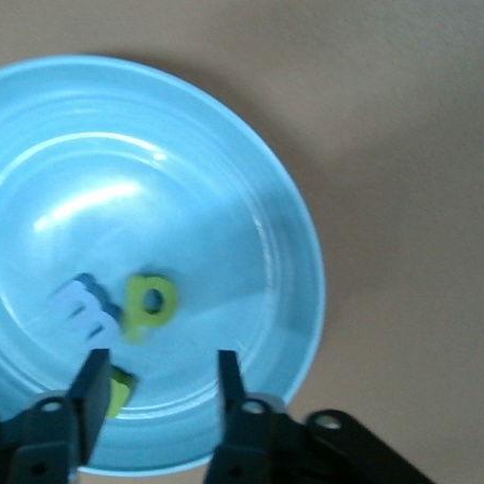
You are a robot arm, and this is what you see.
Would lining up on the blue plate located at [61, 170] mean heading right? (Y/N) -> N
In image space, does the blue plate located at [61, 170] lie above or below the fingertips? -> Above
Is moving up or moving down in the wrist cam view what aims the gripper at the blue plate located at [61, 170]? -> Up
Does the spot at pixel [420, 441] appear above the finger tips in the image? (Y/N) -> N
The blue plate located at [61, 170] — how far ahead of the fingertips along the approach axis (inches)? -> 1.4in
